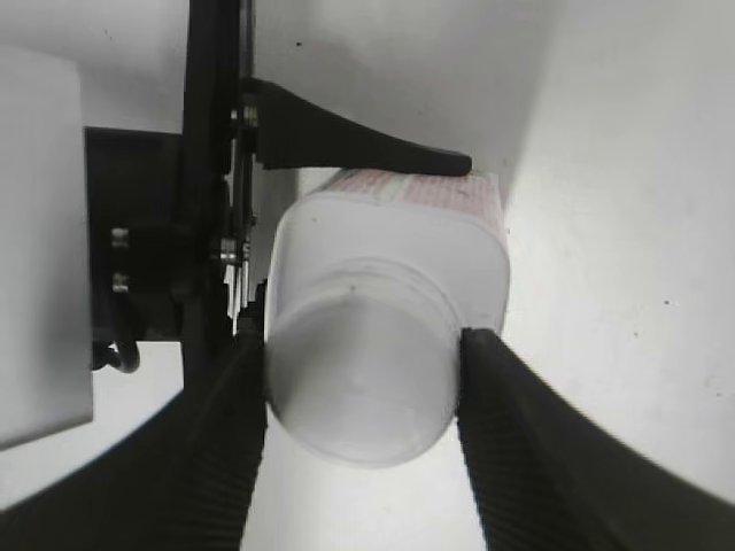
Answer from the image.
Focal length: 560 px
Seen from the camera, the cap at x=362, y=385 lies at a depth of 11 centimeters.
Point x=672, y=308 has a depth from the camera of 21 centimeters.
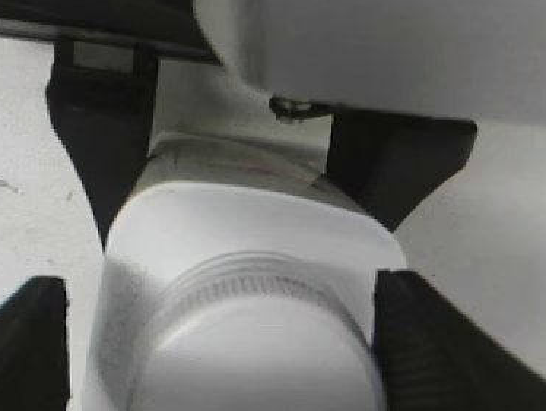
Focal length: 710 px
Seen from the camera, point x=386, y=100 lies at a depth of 8 centimeters.
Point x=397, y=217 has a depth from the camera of 18 centimeters.
